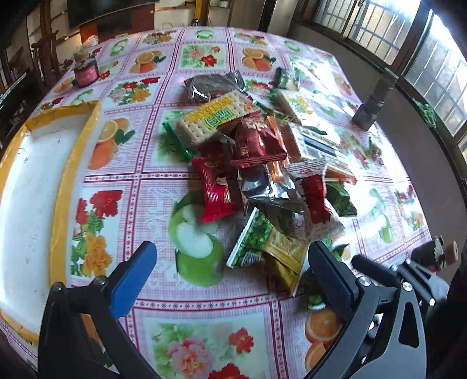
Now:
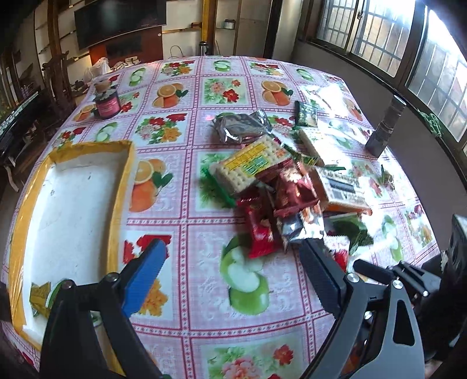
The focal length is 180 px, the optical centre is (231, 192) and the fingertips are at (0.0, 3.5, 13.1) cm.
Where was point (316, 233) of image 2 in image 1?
[285, 191]
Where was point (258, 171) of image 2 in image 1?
[220, 123]
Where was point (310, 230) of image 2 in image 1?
[276, 188]
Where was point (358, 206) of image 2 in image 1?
[340, 171]
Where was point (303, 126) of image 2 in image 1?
[282, 89]
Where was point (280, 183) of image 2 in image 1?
[240, 130]
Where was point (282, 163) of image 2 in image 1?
[248, 115]
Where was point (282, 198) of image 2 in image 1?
[241, 147]
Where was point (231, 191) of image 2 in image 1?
[188, 144]
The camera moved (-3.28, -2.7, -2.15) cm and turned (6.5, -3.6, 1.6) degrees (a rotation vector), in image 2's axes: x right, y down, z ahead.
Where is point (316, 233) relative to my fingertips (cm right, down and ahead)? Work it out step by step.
Same point in image 1: (285, 191)
Lens distortion: too large to triangulate
Depth by eye: about 17.4 cm
Right of the camera: about 9.0 cm
Down from the camera: about 4.4 cm
From the fingertips = (right, down, depth) - fingertips = (9.0, 4.4, 17.4) - (0.0, 3.5, 13.1) = (9.0, 0.9, 4.3) cm
Between the fingers? no
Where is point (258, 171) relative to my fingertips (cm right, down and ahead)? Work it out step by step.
Same point in image 1: (220, 123)
Lens distortion: small
Corrected for the turn = (220, 123) rotated by (-6.5, 3.6, -1.6) degrees = (230, 146)
Shift in x = 230 - 258 = -28 px
Pixels from centre = 230 - 231 = -1 px
Depth = (focal length * move right - pixels from centre * move ahead) / shift = (180 * (-3.28) - (-1) * (-2.15)) / (-28) = (-590.4 - 2.15) / (-28) = -592.55 / (-28) = 21.2 cm
Right of the camera = (x - centre x) * depth / focal length = (258 - 231) * 21.2 / 180 = 3.2 cm
Down from the camera = (y - centre y) * depth / focal length = (171 - 192) * 21.2 / 180 = -2.5 cm
From the fingertips = (right, down, depth) - fingertips = (3.2, -2.5, 21.2) - (0.0, 3.5, 13.1) = (3.2, -6.0, 8.1) cm
Between the fingers? no
